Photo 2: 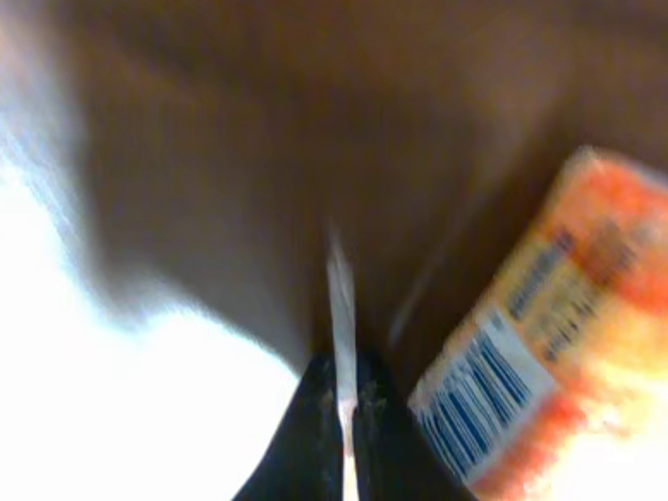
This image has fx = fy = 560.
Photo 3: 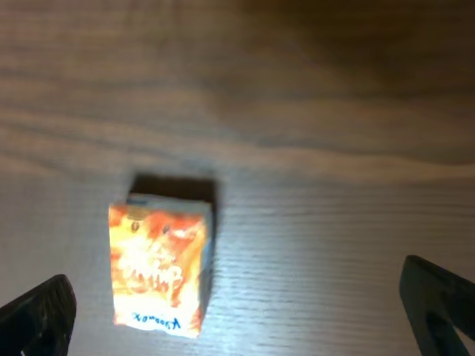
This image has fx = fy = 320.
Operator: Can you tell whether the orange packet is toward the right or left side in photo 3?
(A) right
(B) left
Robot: B
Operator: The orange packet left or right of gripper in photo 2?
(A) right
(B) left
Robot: A
